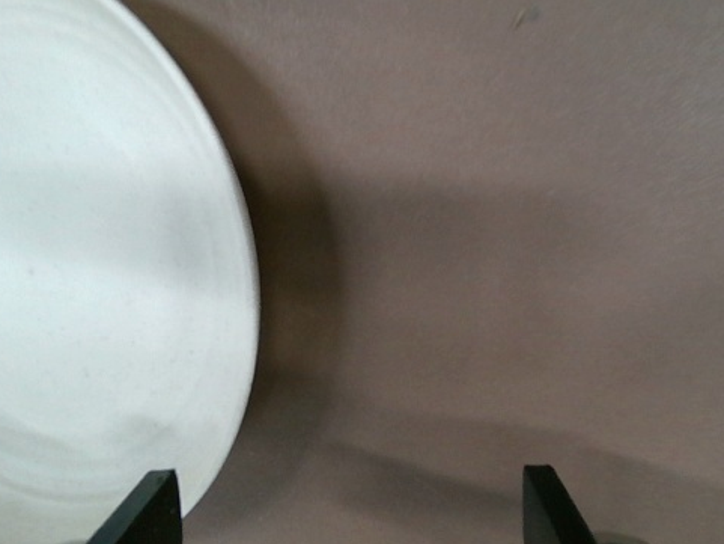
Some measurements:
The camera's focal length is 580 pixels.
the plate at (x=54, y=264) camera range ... 0.21 m
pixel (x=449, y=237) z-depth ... 0.16 m
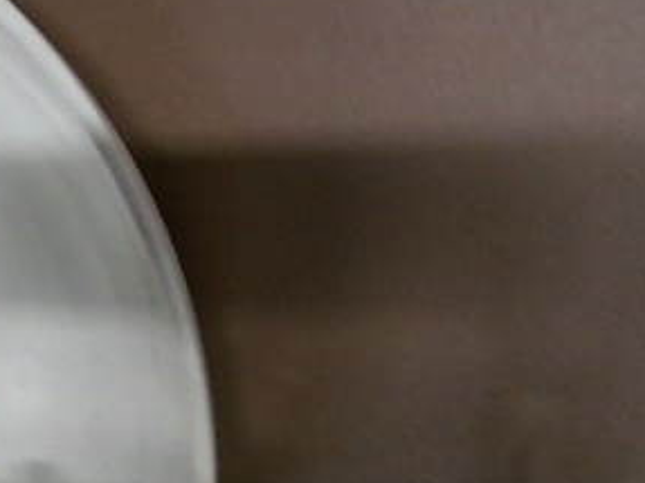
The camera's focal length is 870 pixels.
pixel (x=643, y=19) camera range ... 0.13 m
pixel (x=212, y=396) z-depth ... 0.16 m
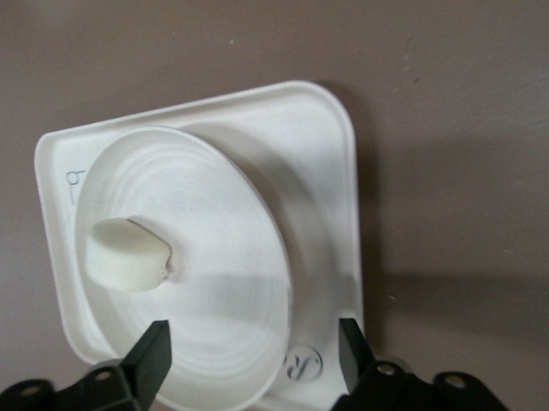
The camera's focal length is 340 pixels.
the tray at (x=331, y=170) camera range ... 0.18 m
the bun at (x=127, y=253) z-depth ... 0.23 m
